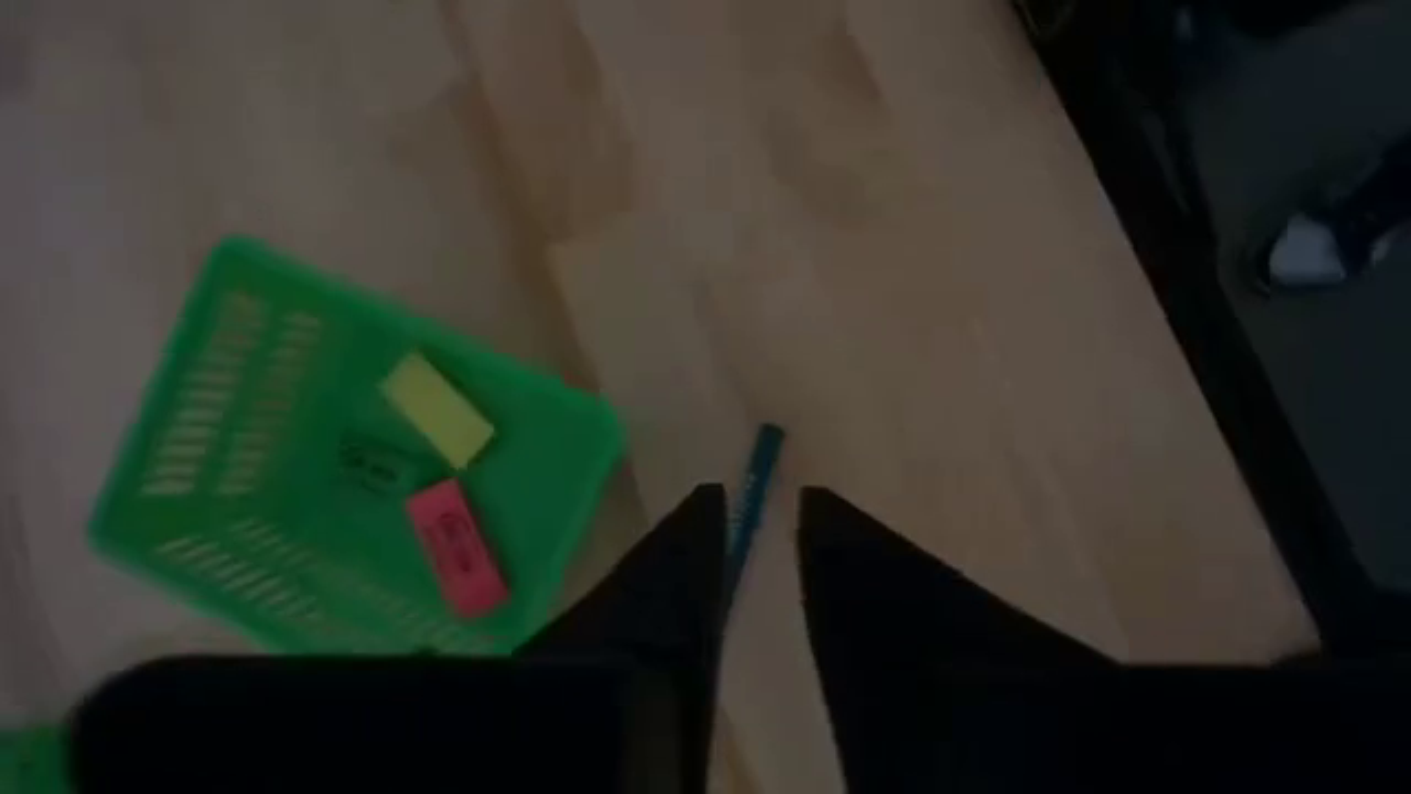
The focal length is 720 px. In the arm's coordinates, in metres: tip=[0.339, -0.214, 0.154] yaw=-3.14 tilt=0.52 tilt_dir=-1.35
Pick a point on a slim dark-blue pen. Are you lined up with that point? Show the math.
Slim dark-blue pen: at (755, 490)
Going straight down, the gripper lands at: (793, 523)
Gap right in the image ≈ -0.014 m
Gap up in the image ≈ 0.013 m
Image right, in the arm's axes = (cos(yaw), sin(yaw)) = (cos(-3.14), sin(-3.14)) = (-1.000, -0.002)
Image up, in the arm's axes = (-sin(yaw), cos(yaw)) = (0.002, -1.000)
Move = gap right × image right + gap up × image up = -0.014 × (-1.000, -0.002) + 0.013 × (0.002, -1.000) = (0.014, -0.013) m
Goal = tip + move = (0.339, -0.214) + (0.014, -0.013) = (0.353, -0.227) m
Length of the move = √(0.014² + (-0.013)²) = 0.019 m
Lined up (within 0.02 m)? 0.019 < 0.02, so yes
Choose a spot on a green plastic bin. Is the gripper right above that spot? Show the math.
Green plastic bin: at (223, 409)
Going straight down, the gripper lands at: (793, 523)
Gap right in the image ≈ -0.205 m
Gap up in the image ≈ 0.042 m
Image right, in the arm's axes = (cos(yaw), sin(yaw)) = (cos(-3.14), sin(-3.14)) = (-1.000, -0.002)
Image up, in the arm's axes = (-sin(yaw), cos(yaw)) = (0.002, -1.000)
Move = gap right × image right + gap up × image up = -0.205 × (-1.000, -0.002) + 0.042 × (0.002, -1.000) = (0.205, -0.042) m
Goal = tip + move = (0.339, -0.214) + (0.205, -0.042) = (0.544, -0.256) m
Length of the move = √(0.205² + (-0.042)²) = 0.209 m
Lined up (within 0.02 m)? 0.209 ≥ 0.02, so no
